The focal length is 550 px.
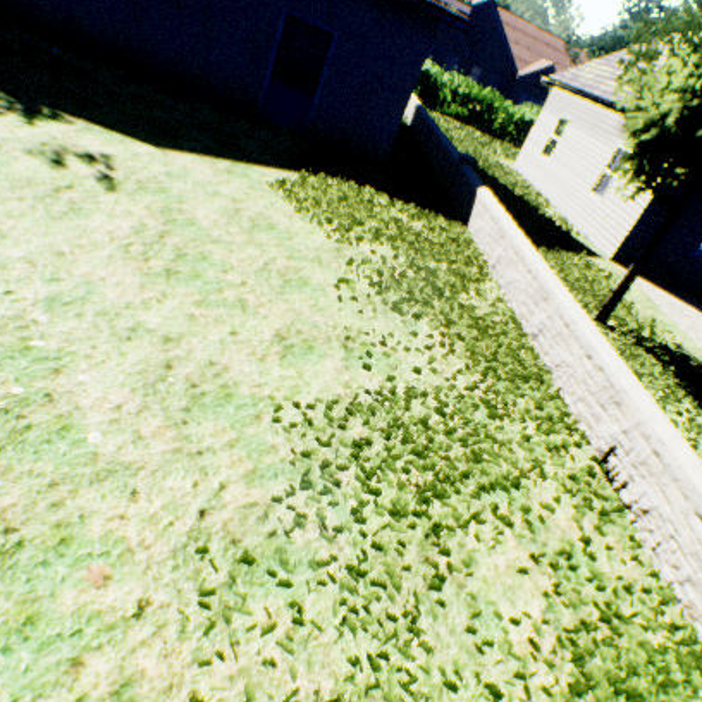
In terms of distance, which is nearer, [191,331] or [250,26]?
[191,331]

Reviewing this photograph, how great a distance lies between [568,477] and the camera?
5357 millimetres

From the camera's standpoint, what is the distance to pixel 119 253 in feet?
19.0

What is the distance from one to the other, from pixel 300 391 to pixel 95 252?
258 centimetres

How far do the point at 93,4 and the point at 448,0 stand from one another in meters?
7.41

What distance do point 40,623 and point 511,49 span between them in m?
63.2

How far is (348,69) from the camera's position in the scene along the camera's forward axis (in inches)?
504

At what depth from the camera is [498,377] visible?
6541mm

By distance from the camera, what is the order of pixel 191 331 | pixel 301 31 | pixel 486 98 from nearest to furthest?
pixel 191 331 < pixel 301 31 < pixel 486 98

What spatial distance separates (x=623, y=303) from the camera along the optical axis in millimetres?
11692

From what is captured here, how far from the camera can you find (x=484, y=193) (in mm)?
11758

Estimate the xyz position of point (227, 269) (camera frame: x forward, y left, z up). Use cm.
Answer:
(640, 139, 91)

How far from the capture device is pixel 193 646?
2.77 m

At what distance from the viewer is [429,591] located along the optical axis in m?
3.60

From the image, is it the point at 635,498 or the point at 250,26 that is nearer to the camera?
the point at 635,498

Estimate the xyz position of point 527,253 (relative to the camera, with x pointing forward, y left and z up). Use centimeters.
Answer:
(895, -287, 154)

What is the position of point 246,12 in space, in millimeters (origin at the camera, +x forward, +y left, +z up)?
(12235, 2174, 7103)

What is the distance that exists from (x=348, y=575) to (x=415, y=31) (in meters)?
12.3

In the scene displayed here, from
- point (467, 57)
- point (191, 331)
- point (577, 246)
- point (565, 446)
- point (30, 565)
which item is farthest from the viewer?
point (467, 57)

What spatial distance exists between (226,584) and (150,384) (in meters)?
1.81

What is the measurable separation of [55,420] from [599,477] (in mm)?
4945

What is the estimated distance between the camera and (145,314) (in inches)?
200

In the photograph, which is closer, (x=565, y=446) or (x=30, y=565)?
(x=30, y=565)
